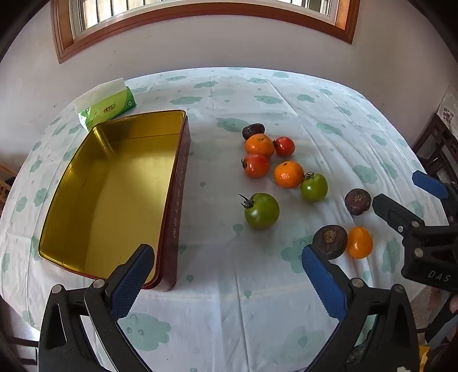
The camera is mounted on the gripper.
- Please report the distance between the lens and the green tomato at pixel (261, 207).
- Close to 172 millimetres.
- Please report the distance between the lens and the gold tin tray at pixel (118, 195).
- Close to 209 millimetres.
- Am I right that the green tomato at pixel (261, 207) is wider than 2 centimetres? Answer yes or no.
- yes
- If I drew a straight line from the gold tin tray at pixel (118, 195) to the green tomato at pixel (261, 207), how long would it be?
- Roughly 188 millimetres.
